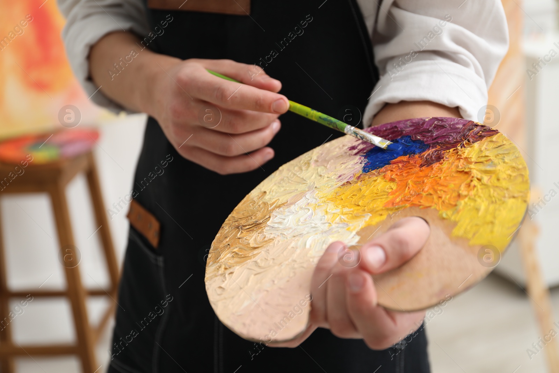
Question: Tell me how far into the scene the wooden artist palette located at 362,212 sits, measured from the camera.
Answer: 50.9 centimetres

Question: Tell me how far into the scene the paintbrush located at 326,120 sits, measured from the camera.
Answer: 56.7 centimetres

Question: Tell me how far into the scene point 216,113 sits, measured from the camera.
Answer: 58.4 centimetres

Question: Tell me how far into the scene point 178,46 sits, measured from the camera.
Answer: 68.6 centimetres

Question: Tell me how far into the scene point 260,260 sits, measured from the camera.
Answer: 50.2 centimetres

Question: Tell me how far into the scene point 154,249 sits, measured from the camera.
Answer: 72.9 centimetres

